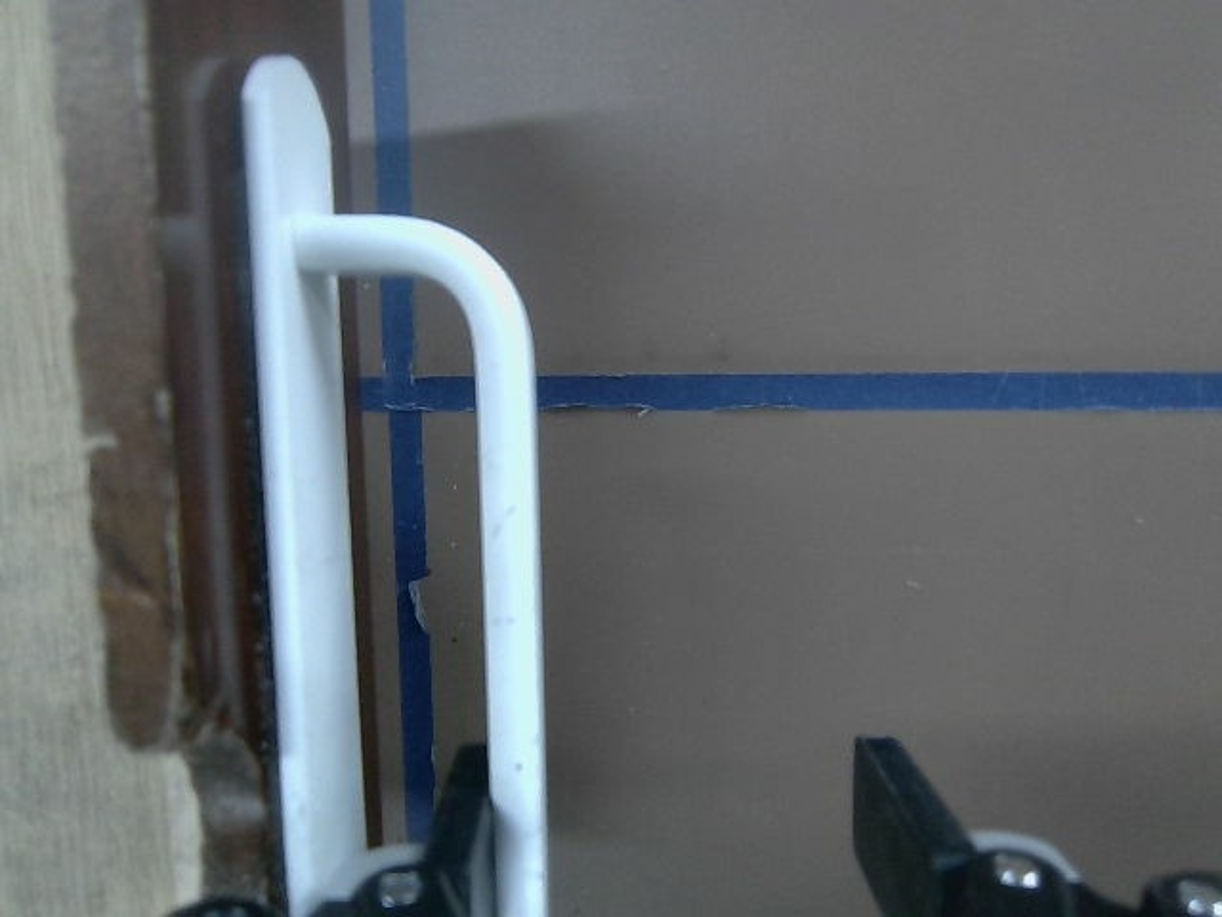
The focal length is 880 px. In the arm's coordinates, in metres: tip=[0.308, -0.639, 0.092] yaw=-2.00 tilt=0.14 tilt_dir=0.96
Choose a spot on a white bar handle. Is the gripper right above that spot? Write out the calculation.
White bar handle: at (505, 572)
Where the gripper would land: (702, 643)
Error right in the image ≈ -0.027 m
Error up in the image ≈ 0.043 m
Image right, in the arm's axes = (cos(yaw), sin(yaw)) = (cos(-2.00), sin(-2.00)) = (-0.416, -0.909)
Image up, in the arm's axes = (-sin(yaw), cos(yaw)) = (0.909, -0.416)
Move = error right × image right + error up × image up = -0.027 × (-0.416, -0.909) + 0.043 × (0.909, -0.416) = (0.050, 0.007) m
Goal = tip + move = (0.308, -0.639) + (0.050, 0.007) = (0.358, -0.632) m
Length of the move = √(0.050² + 0.007²) = 0.050 m
Lined up (within 0.02 m)? 0.050 ≥ 0.02, so no
